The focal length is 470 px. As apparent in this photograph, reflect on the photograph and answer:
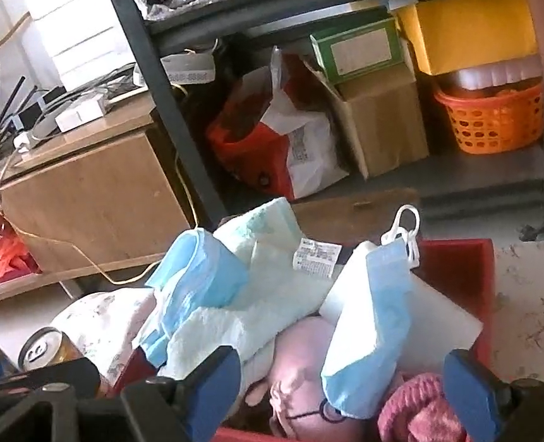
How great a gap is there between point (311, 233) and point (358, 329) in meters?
0.317

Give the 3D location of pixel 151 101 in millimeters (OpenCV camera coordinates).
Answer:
(-202, -197, 748)

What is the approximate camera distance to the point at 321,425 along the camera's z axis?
11.13 inches

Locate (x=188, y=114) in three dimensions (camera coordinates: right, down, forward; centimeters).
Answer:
(-13.1, -16.3, 71.0)

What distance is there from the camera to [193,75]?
769mm

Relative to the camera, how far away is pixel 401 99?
0.732m

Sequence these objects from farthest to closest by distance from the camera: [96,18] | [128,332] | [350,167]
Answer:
[96,18] → [350,167] → [128,332]

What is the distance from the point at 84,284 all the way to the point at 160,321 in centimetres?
83.9

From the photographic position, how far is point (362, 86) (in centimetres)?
73.2

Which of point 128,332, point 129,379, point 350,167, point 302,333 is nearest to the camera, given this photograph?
point 302,333

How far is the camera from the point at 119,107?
31.66 inches

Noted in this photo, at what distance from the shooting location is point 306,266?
1.132 feet

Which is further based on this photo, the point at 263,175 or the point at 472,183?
the point at 263,175

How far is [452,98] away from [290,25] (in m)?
0.407

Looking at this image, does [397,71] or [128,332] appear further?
[397,71]

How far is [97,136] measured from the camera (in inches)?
29.67

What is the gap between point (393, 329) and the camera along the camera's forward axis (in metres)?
0.252

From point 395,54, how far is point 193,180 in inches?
15.38

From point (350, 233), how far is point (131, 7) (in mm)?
426

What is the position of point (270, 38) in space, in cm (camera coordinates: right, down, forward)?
(-1.3, -39.3, 96.5)

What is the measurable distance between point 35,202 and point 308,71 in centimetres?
56.8

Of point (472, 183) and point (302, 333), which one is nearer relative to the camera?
point (302, 333)

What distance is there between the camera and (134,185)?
78.1cm
